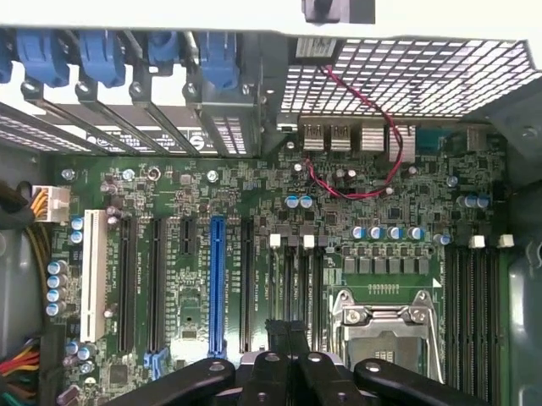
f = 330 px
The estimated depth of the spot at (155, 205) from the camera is 23.1 cm.
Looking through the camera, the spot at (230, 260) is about 23.1 cm away.
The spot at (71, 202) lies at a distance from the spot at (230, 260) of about 11.7 cm.
